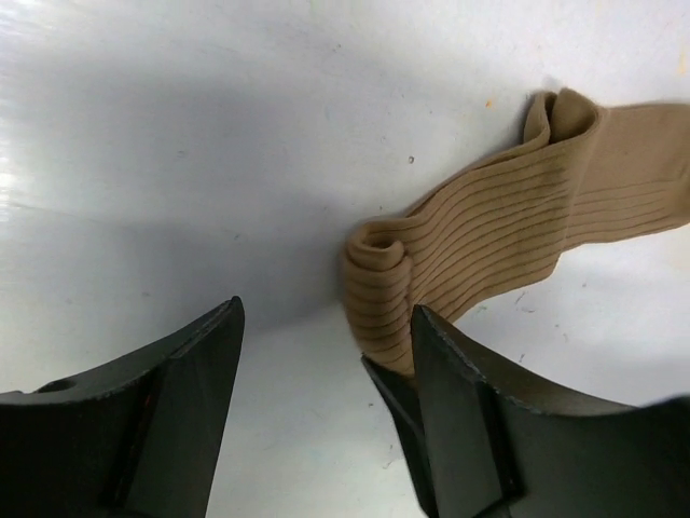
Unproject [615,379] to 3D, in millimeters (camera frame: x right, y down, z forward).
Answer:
(234, 101, 359)

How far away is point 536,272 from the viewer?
8.55 inches

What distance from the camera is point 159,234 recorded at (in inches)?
5.35

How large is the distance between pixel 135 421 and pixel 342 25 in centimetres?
12.8

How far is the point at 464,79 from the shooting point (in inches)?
6.57

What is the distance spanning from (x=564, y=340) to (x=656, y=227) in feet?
0.30

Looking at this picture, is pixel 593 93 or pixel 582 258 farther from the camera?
pixel 582 258

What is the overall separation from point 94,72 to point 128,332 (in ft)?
0.27

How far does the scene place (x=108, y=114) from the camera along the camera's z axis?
0.382 feet

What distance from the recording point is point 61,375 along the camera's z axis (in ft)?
0.46

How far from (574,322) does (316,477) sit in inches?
7.75

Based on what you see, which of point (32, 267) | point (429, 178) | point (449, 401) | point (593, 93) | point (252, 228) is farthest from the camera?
point (593, 93)

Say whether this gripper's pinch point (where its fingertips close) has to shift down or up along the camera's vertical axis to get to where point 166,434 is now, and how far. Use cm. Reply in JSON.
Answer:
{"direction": "down", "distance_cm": 1.8}

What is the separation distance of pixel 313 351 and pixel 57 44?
13.8cm

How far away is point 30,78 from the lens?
4.16 inches

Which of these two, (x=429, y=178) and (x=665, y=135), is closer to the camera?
(x=429, y=178)

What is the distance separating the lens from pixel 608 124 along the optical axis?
0.688 ft

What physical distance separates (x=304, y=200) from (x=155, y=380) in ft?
0.29

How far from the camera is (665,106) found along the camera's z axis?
8.78 inches

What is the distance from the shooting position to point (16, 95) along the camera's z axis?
106 millimetres

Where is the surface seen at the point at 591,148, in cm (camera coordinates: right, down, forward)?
(11.5, -5.3, 19.4)

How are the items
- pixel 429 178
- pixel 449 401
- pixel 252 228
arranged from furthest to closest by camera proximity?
pixel 429 178, pixel 252 228, pixel 449 401

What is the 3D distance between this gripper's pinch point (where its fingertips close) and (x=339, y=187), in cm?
4.7

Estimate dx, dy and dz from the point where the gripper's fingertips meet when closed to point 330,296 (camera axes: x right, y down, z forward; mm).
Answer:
(0, -3, 29)

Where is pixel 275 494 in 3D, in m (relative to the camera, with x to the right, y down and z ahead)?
(-0.035, 0.119, 0.214)

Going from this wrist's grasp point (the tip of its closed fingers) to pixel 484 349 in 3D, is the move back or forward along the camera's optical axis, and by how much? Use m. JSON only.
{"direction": "back", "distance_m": 0.048}

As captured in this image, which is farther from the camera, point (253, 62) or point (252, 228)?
point (252, 228)
